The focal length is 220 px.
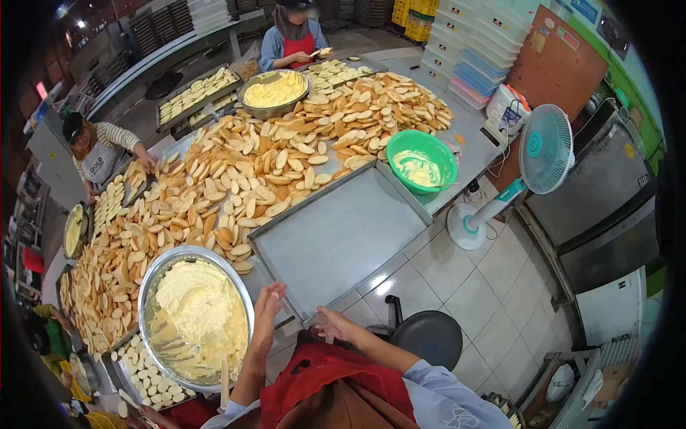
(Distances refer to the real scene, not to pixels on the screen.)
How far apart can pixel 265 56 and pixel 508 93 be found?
5.330 ft

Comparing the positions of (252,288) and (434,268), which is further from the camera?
(434,268)

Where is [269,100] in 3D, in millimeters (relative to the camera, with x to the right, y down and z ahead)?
(-337, -535, 958)

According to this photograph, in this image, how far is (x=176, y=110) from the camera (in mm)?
1045

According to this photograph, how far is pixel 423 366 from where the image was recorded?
1.087 feet

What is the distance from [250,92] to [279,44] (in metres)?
0.445

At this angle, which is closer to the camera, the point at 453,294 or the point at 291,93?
the point at 291,93

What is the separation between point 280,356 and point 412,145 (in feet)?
4.470

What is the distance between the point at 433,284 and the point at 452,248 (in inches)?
12.01

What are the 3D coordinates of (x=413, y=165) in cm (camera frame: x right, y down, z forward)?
(34.6, -19.7, 94.4)

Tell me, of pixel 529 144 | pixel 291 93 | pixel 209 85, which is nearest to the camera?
pixel 529 144

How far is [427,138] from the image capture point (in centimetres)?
90.4

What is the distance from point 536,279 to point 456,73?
72.63 inches

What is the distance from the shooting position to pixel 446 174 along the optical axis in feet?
2.869

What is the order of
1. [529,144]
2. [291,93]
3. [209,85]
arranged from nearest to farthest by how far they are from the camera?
[529,144] → [291,93] → [209,85]

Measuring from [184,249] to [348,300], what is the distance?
976 millimetres

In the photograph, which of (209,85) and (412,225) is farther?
(209,85)

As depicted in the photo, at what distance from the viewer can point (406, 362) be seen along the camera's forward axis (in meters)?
0.352

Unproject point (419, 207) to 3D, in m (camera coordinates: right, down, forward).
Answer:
(0.336, -0.008, 0.852)

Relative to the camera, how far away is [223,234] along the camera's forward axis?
73.2 cm

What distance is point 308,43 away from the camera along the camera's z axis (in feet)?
3.790

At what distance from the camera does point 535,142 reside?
2.030 feet

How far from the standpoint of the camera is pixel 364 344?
0.421 meters
